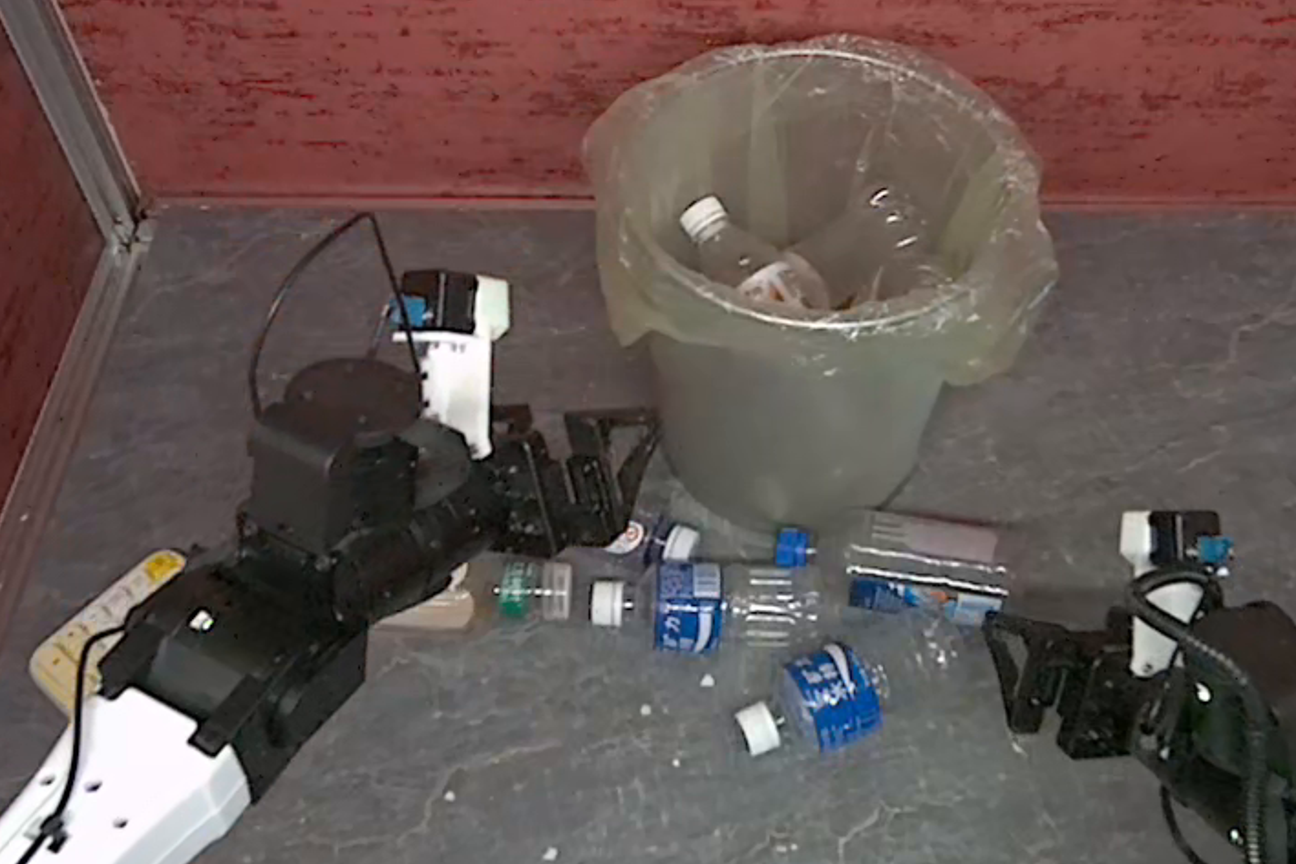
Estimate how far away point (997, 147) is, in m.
0.886
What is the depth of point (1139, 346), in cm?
114.3
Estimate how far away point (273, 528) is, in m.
0.555
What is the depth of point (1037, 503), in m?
1.043
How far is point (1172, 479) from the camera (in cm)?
106.2
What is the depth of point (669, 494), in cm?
104.6
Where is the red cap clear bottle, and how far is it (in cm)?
(880, 242), 96.5 cm
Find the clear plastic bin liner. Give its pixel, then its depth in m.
(810, 179), 1.014 m
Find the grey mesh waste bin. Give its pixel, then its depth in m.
(808, 247), 1.030 m
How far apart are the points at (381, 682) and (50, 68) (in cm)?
60.3
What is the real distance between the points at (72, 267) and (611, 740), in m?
0.686
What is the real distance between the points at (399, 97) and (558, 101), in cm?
14.2
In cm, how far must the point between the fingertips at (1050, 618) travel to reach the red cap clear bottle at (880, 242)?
29.3
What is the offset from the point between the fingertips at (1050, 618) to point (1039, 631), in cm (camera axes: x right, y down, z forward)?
-3.2, -1.3, -9.6
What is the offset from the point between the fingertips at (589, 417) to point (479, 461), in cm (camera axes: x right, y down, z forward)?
-4.6, 1.6, -9.6
